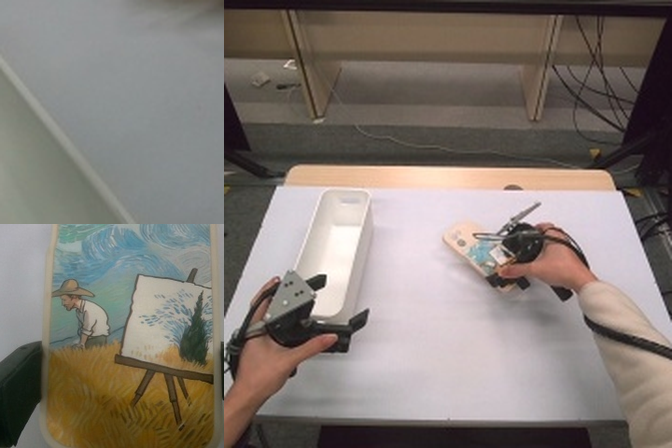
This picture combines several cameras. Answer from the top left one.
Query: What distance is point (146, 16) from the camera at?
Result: 33.7 centimetres
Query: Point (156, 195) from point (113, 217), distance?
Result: 11.0 centimetres
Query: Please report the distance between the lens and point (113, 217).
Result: 11.5 centimetres
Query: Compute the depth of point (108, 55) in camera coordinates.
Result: 30.3 centimetres
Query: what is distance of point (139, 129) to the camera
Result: 25.3 centimetres
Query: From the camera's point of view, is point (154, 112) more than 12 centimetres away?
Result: yes
